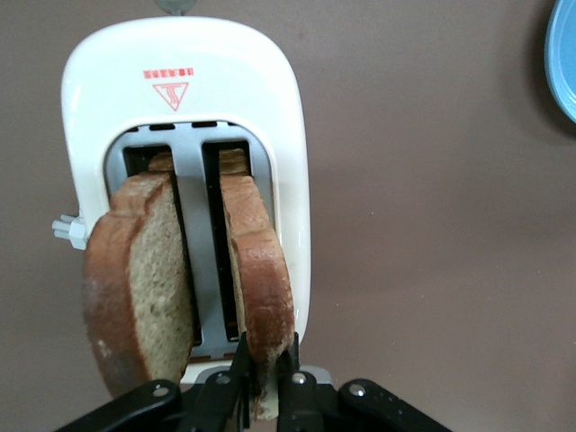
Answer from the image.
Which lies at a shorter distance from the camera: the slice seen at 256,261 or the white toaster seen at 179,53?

slice

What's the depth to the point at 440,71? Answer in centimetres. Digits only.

33.7

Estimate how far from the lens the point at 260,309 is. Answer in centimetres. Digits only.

12.6

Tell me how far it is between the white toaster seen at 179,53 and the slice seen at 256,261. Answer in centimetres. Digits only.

11.1

